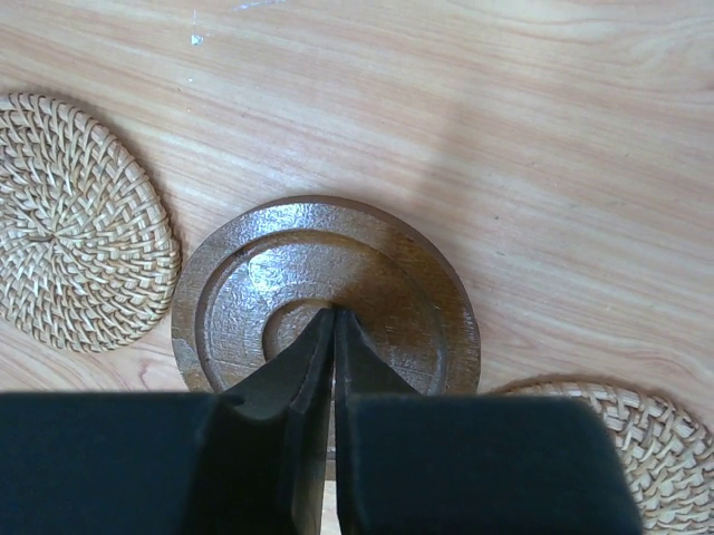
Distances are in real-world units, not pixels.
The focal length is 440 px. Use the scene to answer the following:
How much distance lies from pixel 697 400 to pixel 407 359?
0.313 feet

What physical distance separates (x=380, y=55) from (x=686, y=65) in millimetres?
81

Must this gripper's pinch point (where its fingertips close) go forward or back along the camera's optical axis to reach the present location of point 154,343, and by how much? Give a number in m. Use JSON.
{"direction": "forward", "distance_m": 0.026}

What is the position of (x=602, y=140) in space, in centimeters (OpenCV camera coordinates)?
(7.1, -3.5, 12.2)

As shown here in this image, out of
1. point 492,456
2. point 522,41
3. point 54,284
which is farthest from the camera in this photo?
point 54,284

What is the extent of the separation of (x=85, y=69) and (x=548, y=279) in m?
0.166

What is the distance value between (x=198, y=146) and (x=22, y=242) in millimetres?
82

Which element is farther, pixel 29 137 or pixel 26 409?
pixel 29 137

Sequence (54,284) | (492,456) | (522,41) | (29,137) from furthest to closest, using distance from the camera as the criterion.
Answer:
(54,284) → (29,137) → (522,41) → (492,456)

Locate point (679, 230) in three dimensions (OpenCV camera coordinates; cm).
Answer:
(9.6, -1.0, 12.6)

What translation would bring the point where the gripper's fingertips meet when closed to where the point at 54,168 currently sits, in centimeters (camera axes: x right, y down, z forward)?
(-9.8, -5.3, 0.0)

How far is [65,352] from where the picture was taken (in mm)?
186

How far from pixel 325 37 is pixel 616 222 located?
102 millimetres

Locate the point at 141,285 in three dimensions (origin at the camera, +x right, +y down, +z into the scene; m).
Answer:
(-0.079, 0.008, 0.160)

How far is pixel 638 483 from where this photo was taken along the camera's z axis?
15.0 centimetres

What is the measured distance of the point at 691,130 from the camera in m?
0.117

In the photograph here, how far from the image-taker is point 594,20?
0.113 m

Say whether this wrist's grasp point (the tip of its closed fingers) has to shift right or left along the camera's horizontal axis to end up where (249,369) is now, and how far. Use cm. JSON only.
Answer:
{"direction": "left", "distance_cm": 3.2}

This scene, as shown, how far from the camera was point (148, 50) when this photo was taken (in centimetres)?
13.6

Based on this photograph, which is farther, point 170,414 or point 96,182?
point 96,182

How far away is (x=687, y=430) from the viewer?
0.140 m

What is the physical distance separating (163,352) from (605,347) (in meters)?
0.164

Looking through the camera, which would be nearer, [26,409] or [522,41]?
[26,409]

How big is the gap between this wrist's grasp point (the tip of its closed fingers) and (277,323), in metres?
0.021

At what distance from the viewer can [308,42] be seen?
0.417 feet

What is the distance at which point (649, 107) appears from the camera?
0.384ft

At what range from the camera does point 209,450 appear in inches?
1.28
